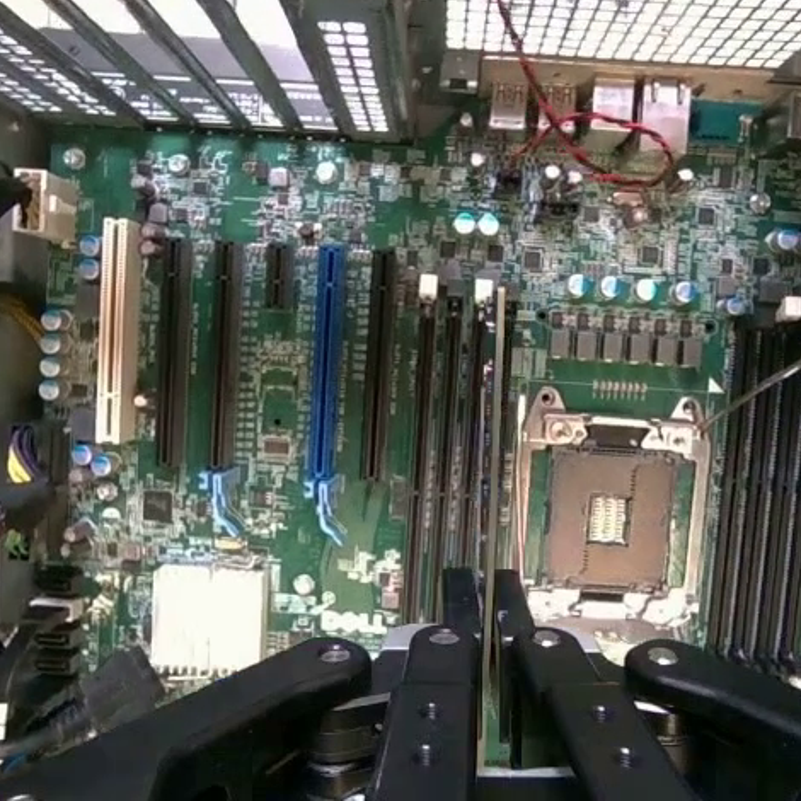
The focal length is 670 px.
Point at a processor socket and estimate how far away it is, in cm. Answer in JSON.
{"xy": [616, 512], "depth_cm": 26.9}
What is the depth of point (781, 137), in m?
0.243
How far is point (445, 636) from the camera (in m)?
0.115
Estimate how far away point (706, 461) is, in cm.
26.7
